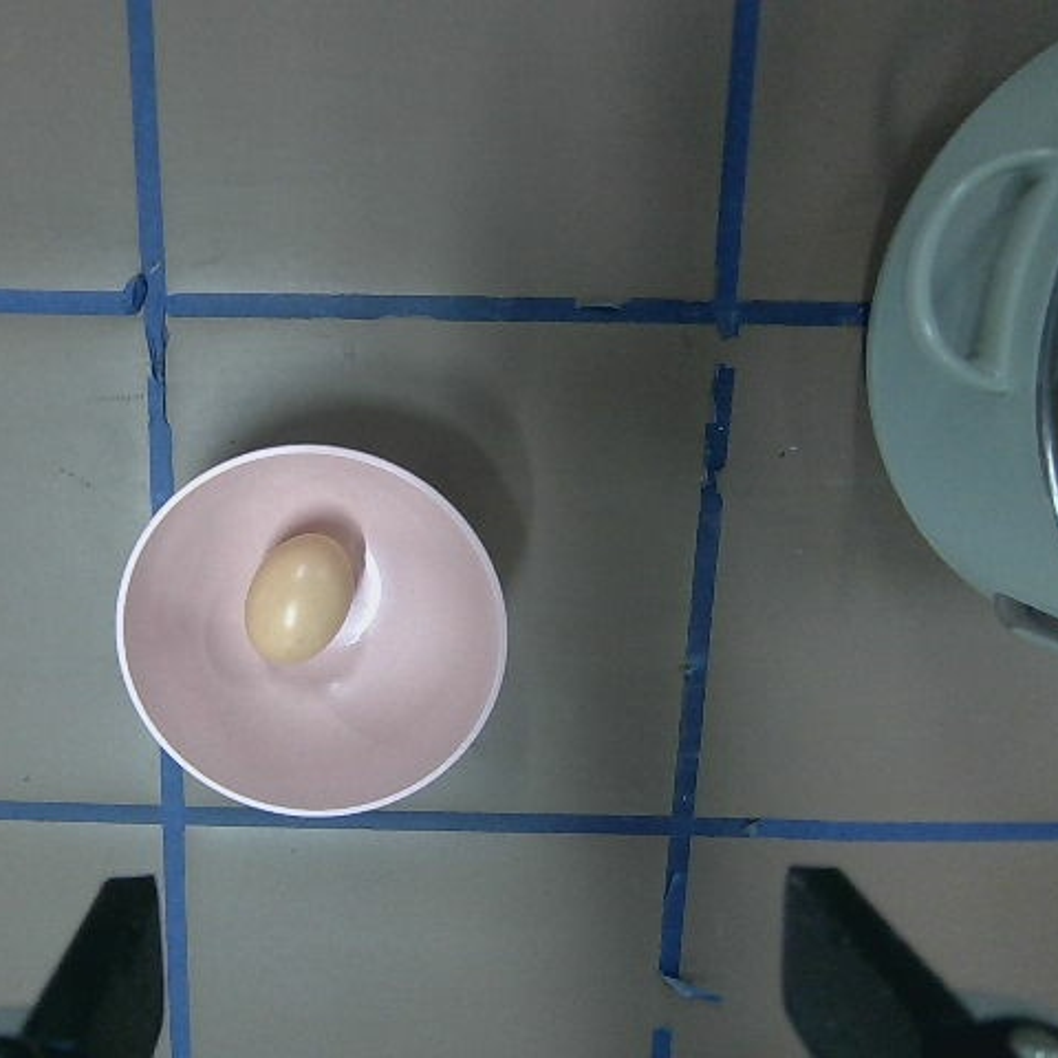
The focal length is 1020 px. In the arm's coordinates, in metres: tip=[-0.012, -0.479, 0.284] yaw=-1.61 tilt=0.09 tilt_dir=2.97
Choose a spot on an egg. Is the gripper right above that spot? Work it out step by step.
Egg: at (303, 585)
Going straight down, the gripper lands at: (426, 541)
Gap right in the picture ≈ -0.052 m
Gap up in the picture ≈ -0.016 m
Picture right, in the arm's axes = (cos(yaw), sin(yaw)) = (cos(-1.61), sin(-1.61)) = (-0.039, -0.999)
Picture up, in the arm's axes = (-sin(yaw), cos(yaw)) = (0.999, -0.039)
Move = gap right × picture right + gap up × picture up = -0.052 × (-0.039, -0.999) + (-0.016) × (0.999, -0.039) = (-0.014, 0.053) m
New position = tip + move = (-0.012, -0.479) + (-0.014, 0.053) = (-0.026, -0.426) m
Length of the move = √((-0.014)² + 0.053²) = 0.055 m
Lined up (within 0.02 m)? 0.055 ≥ 0.02, so no
